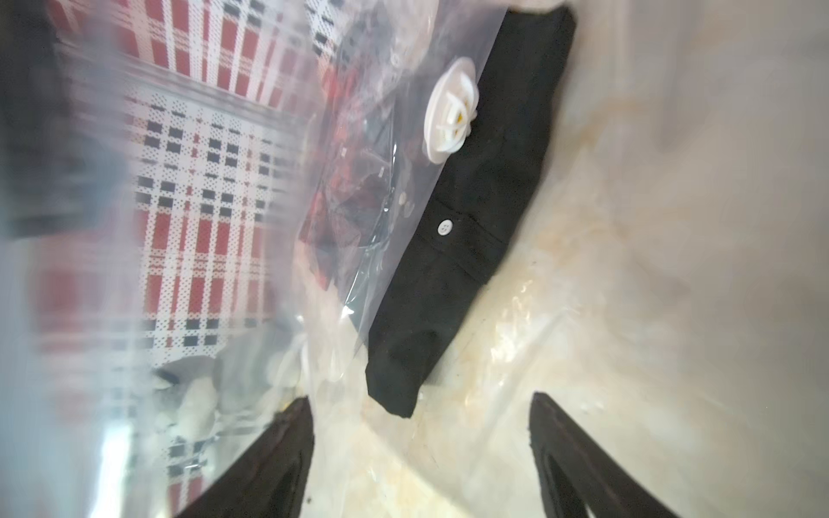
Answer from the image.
How far must the end effector travel sideways and vertically to aim directly at the folded shirt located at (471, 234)?
a: 3.3 cm right and 1.7 cm up
b: 3.3 cm left and 1.7 cm up
a
what's the side-to-side gap from the fingers to the round white valve
1.7 cm right
How far ahead of the fingertips is the round white valve, measured along the gripper's pointing direction?
a: 11.6 cm
b: 17.6 cm
a
Looking at this wrist-camera photo, should the end effector go up or down to be pointed right at the round white valve?
a: up
b: down
a
Teleop check — nudging the hand 8.1 cm forward, would it still be short of the folded shirt?
a: No
b: Yes
b
